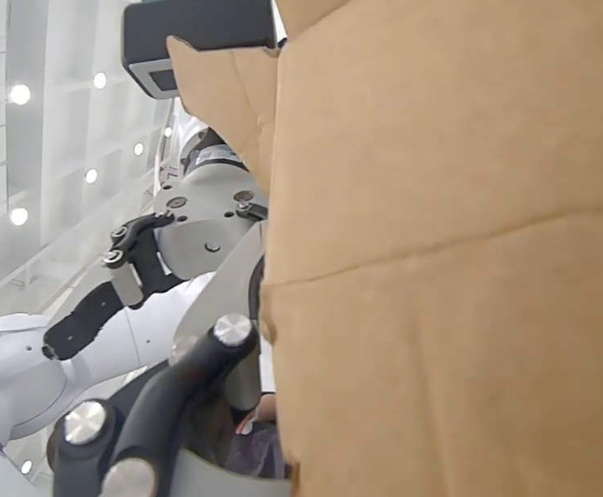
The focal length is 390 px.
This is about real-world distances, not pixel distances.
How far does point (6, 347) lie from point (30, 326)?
3.3 centimetres

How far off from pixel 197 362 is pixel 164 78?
13.4cm

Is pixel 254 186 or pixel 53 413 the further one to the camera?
pixel 53 413

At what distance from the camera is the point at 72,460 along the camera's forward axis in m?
0.067

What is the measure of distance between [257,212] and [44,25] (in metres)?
5.464

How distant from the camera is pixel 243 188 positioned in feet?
0.706

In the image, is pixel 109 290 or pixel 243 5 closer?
pixel 243 5

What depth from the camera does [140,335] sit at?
0.472 m

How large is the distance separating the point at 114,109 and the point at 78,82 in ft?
2.704

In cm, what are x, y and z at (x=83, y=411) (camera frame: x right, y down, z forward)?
(-4.2, 3.1, 7.3)

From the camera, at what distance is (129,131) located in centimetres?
619.6

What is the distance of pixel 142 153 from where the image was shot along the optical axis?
666.8 cm

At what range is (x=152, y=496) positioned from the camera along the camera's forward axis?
2.20 inches

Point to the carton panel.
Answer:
(519,214)

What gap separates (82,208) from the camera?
5.764m

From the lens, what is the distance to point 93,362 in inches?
18.21

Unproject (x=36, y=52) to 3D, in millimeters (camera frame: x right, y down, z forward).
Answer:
(-3123, -2288, 4128)

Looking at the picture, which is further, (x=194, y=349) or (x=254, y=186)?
(x=254, y=186)
